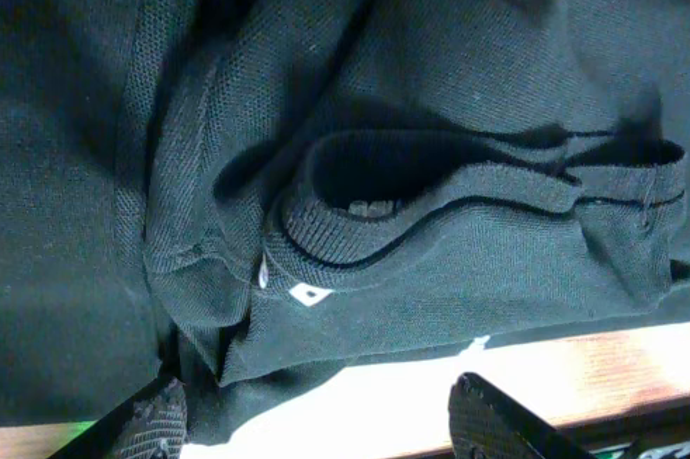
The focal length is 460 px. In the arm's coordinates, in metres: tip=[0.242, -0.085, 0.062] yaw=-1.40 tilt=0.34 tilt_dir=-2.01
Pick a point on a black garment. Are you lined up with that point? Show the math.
Black garment: at (457, 153)
Going straight down, the gripper lands at: (253, 208)
Gap right in the image ≈ 0.059 m
Gap up in the image ≈ 0.023 m
Image right, in the arm's axes = (cos(yaw), sin(yaw)) = (cos(-1.40), sin(-1.40)) = (0.170, -0.985)
Image up, in the arm's axes = (-sin(yaw), cos(yaw)) = (0.985, 0.170)
Move = gap right × image right + gap up × image up = 0.059 × (0.170, -0.985) + 0.023 × (0.985, 0.170) = (0.033, -0.054) m
Goal = tip + move = (0.242, -0.085) + (0.033, -0.054) = (0.275, -0.139) m
Distance to move = √(0.033² + (-0.054)²) = 0.063 m
Lined up (within 0.02 m)? 0.063 ≥ 0.02, so no
